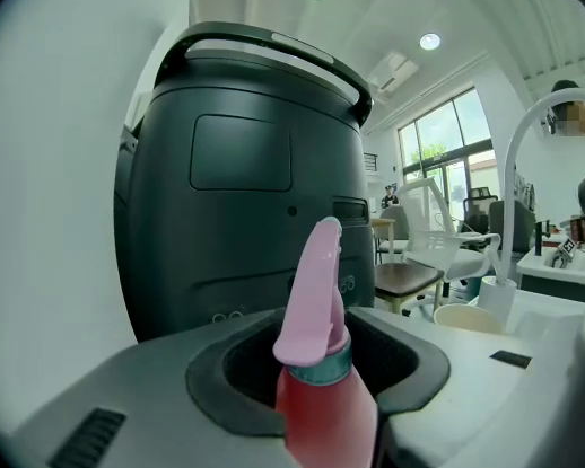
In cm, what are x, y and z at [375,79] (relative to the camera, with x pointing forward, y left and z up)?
(382.9, -245.0, 492.9)

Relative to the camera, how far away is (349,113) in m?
0.36

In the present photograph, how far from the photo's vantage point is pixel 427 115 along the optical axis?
4020 millimetres

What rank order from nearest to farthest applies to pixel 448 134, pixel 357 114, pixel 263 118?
pixel 263 118
pixel 357 114
pixel 448 134

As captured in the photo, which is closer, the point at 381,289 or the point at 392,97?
the point at 381,289

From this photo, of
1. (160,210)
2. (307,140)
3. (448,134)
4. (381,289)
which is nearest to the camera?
(160,210)

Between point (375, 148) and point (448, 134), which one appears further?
point (375, 148)

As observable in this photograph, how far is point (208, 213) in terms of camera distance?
23.7 cm

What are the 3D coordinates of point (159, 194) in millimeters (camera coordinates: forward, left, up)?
(214, 191, 54)

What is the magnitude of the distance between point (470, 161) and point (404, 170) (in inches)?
97.16

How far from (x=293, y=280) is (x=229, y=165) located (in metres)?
0.21

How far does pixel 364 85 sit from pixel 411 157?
6837 millimetres

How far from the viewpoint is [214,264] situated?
24.2cm

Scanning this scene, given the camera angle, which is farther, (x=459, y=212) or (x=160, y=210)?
(x=459, y=212)

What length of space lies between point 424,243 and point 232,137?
3.671 ft

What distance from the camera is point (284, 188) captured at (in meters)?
0.28

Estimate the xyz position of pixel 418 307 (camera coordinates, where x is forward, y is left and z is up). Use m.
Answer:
(1.060, -0.965, -0.590)

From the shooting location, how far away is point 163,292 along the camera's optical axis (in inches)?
8.65

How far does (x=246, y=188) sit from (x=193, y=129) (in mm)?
127

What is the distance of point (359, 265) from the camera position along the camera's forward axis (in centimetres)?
36.7

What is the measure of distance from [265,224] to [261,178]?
7.3 cm

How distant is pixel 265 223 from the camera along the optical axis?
268 millimetres

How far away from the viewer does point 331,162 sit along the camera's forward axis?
1.062ft
